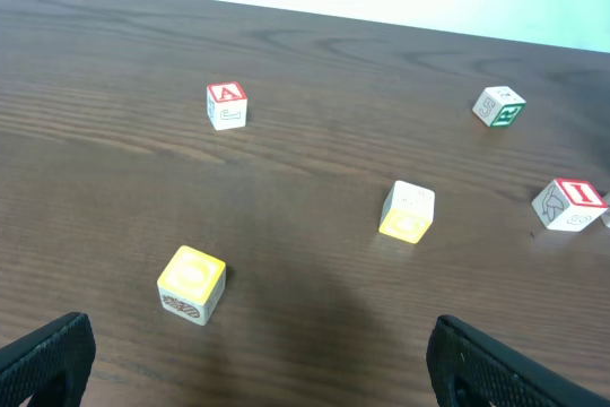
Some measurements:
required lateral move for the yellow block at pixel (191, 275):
Left
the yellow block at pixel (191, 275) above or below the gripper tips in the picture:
Above
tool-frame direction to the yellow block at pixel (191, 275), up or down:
Down
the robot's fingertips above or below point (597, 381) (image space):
Above
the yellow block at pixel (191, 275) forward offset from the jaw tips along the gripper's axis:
3.8 inches
